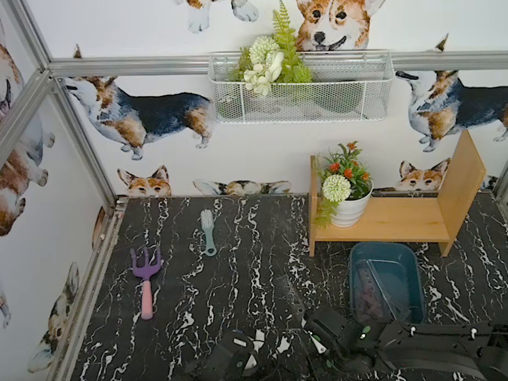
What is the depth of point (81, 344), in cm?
94.9
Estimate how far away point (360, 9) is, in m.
0.881
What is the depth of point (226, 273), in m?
1.066
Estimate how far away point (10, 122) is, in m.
0.801
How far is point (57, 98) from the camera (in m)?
0.977
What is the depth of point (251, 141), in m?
1.124
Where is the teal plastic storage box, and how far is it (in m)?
(386, 278), 1.056 m
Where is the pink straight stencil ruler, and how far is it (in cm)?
(372, 304), 99.8 cm
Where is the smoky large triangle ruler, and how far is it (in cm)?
(376, 302), 99.8 cm
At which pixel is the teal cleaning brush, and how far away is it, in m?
(206, 214), 1.181 m
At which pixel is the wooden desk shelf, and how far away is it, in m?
(442, 218), 1.091 m
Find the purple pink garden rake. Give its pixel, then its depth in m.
(147, 303), 0.996 m
